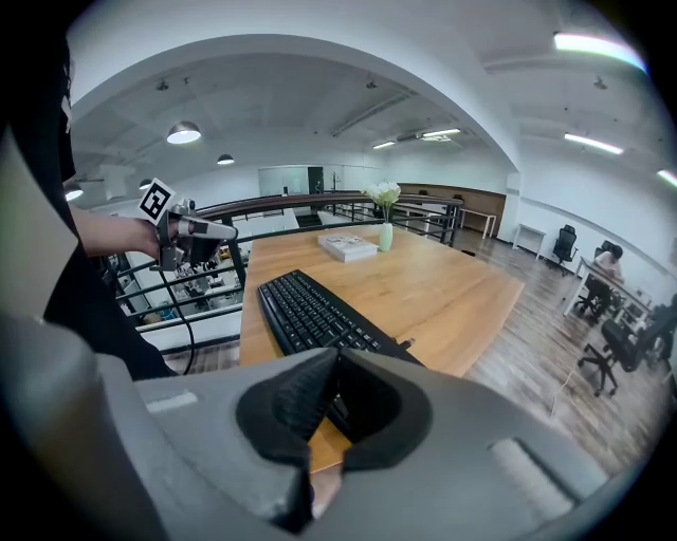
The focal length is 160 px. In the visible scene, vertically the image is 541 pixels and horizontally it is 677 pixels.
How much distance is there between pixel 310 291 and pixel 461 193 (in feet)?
20.41

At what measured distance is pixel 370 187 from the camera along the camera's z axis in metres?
0.66

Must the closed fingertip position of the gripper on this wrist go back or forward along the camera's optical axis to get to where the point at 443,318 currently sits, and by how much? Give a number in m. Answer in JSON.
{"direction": "forward", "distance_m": 0.234}

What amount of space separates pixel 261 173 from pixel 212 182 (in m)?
1.73

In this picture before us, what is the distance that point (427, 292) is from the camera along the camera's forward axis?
17.23 inches

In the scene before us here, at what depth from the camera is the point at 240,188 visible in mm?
4620

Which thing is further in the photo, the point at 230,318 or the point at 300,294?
the point at 230,318

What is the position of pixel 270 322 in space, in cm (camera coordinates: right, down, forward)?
(-15.1, 11.5, 32.1)

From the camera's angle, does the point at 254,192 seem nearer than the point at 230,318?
No

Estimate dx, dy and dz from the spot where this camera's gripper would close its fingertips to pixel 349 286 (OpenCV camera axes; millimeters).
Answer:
(36, -3, 360)

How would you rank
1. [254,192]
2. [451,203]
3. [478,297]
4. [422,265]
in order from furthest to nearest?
[254,192] > [451,203] > [422,265] > [478,297]

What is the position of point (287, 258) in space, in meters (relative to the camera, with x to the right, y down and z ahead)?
(-0.220, -0.048, 0.647)

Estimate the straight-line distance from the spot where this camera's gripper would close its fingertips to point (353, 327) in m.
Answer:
0.19

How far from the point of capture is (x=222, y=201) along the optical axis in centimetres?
451.8

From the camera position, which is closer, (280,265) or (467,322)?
(467,322)

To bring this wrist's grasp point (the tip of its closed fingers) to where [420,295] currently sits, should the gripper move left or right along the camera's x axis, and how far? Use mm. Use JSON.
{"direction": "right", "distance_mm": 239}

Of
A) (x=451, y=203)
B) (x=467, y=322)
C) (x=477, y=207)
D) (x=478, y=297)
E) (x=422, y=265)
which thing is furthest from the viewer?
(x=477, y=207)

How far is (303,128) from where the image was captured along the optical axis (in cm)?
434.4

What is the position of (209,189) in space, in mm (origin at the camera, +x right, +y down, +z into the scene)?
(-4353, -2699, 4124)

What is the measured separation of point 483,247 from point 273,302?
462.6cm

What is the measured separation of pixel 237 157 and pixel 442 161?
700.7 cm

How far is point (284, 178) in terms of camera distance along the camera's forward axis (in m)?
5.12

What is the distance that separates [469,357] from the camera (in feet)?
0.79

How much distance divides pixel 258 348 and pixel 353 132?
22.980 ft

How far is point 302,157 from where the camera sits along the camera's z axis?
4.95 meters

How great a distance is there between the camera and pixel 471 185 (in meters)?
3.88

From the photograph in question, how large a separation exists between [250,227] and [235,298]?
10.266 ft
